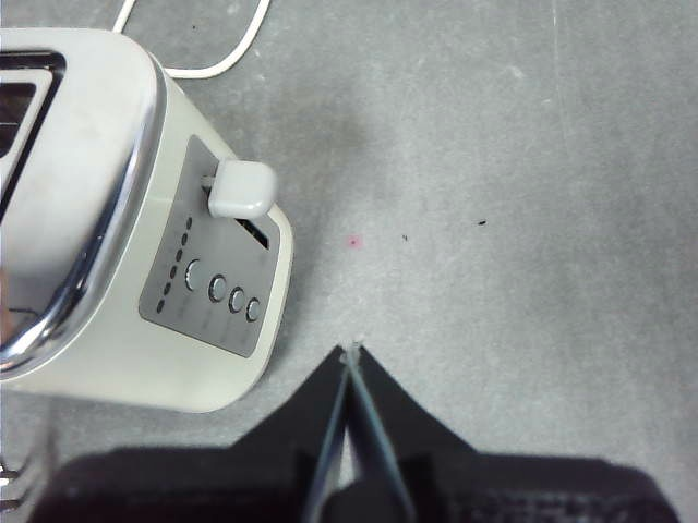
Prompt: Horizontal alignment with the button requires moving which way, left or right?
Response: Left.

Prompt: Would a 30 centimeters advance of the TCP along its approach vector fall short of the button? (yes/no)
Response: No.

